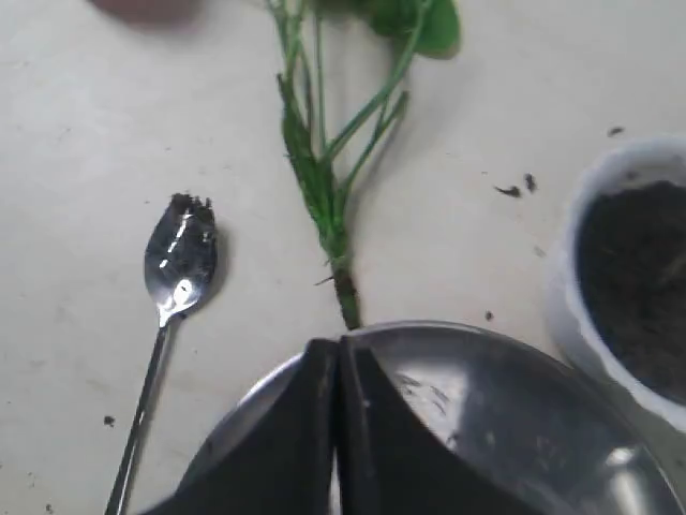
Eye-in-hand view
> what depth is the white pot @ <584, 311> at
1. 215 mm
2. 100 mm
1
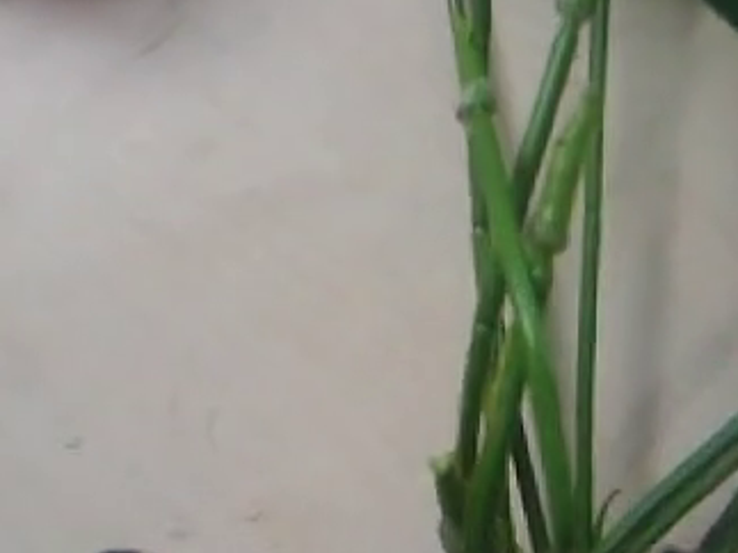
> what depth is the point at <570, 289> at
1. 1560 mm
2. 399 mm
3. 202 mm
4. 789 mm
3
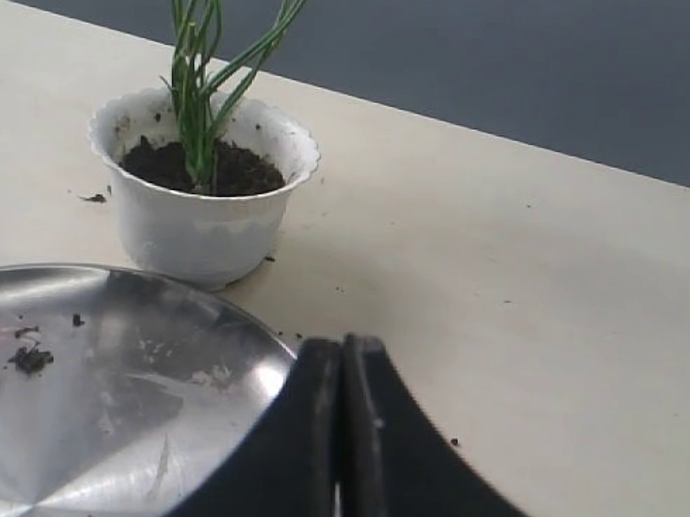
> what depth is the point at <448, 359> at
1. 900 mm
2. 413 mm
2
